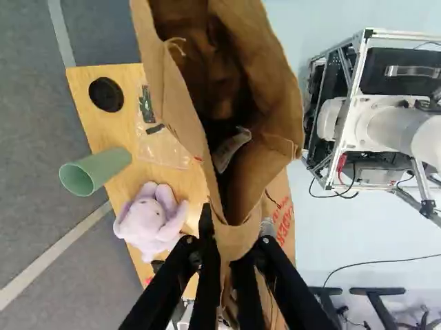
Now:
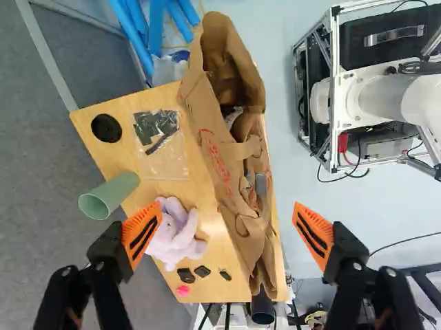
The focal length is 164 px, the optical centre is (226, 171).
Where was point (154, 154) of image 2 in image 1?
[155, 135]
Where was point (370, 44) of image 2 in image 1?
[389, 74]
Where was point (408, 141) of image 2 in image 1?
[399, 173]
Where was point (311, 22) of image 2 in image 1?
[333, 39]
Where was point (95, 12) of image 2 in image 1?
out of view
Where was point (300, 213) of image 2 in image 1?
moved
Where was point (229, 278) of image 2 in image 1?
hidden
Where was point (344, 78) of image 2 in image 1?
[360, 100]
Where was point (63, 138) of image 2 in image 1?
[52, 94]
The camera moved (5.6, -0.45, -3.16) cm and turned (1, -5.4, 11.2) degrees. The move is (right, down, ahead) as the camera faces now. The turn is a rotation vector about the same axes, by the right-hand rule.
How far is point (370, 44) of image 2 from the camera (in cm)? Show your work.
Match in image 1: (389, 74)
Lens distortion: too large to triangulate
Depth by eye ≈ 50.8 cm
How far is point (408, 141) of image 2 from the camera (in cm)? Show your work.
Match in image 1: (399, 173)
Lens distortion: too large to triangulate
Depth by eye ≈ 64.9 cm
